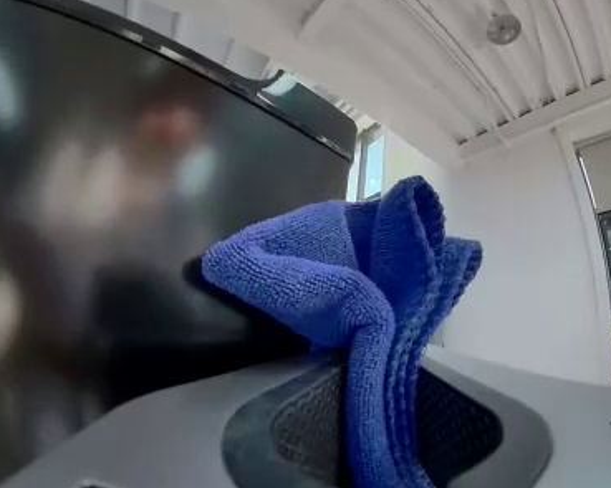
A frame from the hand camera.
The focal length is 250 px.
the surface at (206, 341) range from camera: 11 centimetres.
cloth position in the image: (365, 303)
estimated depth of the surface at (312, 282): 9 centimetres.
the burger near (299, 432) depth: No burger in this image.
